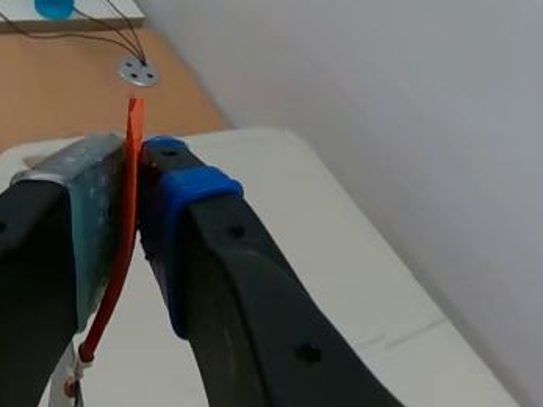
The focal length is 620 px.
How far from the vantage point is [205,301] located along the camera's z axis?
9.1 centimetres

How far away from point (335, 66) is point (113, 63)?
0.391 m

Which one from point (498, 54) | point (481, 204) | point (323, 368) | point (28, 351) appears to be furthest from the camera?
point (481, 204)

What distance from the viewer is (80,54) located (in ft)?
3.180

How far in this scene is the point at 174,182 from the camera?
0.337 feet

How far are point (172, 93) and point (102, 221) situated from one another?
0.912 meters

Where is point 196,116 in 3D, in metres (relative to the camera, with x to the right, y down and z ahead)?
(-0.122, -0.141, 0.984)

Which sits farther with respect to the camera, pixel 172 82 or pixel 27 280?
pixel 172 82

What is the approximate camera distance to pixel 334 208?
642mm

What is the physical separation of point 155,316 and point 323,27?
0.490 m

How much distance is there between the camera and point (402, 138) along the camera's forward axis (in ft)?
2.496

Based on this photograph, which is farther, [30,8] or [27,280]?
[30,8]

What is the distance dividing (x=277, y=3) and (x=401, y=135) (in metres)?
0.267

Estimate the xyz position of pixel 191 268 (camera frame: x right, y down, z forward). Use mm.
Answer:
(-13, 10, 98)

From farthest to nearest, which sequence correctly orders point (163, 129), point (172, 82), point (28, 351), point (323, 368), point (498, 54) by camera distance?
point (172, 82) > point (163, 129) > point (498, 54) > point (28, 351) > point (323, 368)

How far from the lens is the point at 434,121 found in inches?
28.51

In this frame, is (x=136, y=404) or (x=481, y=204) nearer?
(x=136, y=404)

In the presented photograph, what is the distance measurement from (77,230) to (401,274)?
0.544 m

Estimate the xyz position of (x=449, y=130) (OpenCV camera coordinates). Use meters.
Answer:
(0.199, -0.083, 0.714)

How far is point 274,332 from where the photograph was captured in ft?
0.232

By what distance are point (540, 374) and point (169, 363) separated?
1.442 feet

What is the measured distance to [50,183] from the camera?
9.6 cm

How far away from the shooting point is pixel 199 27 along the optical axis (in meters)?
1.006
